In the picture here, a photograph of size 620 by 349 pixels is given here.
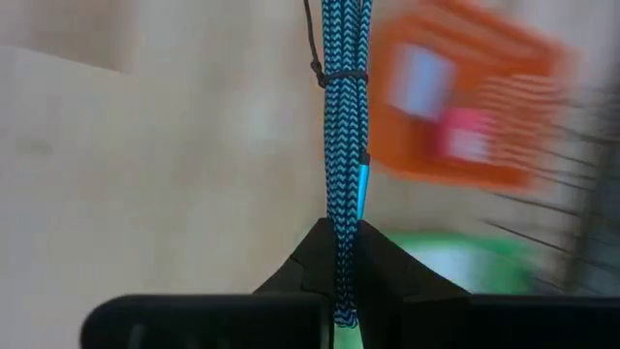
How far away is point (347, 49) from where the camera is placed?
4.17 inches

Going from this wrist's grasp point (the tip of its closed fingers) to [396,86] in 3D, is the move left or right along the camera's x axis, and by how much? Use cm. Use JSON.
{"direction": "right", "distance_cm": 4.9}

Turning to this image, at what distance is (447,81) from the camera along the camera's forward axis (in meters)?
0.24

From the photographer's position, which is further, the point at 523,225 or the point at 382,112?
the point at 523,225

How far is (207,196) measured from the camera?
0.656ft

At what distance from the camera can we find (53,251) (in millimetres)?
173

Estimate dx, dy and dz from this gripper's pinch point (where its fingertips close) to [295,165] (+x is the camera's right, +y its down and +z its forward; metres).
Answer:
(-0.022, -0.027, 0.110)

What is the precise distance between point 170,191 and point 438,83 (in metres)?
0.19

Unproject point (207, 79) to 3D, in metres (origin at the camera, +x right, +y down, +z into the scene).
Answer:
(-0.063, -0.059, 0.190)

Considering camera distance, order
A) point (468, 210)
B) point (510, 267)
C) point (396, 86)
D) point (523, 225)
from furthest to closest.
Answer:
point (523, 225), point (468, 210), point (510, 267), point (396, 86)

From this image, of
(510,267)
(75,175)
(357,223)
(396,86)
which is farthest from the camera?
(510,267)

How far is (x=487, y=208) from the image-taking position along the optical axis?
297mm

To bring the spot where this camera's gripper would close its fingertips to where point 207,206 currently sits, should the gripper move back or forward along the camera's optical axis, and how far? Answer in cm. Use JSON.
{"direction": "forward", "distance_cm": 9.2}

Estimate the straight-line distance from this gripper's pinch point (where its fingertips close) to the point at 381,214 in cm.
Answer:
15.0

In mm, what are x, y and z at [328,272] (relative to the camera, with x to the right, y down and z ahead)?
(4, 21, 68)

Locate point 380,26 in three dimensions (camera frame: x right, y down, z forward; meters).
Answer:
(0.050, -0.109, 0.227)

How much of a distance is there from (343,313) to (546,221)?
1.127 ft

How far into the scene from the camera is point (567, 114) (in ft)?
1.05

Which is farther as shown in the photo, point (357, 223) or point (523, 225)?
point (523, 225)

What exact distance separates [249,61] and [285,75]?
0.080ft

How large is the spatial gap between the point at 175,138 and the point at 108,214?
0.06 meters

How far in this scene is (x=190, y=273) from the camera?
20.3cm

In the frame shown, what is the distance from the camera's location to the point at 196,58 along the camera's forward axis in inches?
7.31

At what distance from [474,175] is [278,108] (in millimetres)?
150

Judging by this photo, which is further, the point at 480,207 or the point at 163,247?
the point at 480,207

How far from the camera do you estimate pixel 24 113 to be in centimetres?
16.0

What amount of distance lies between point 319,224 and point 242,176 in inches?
4.67
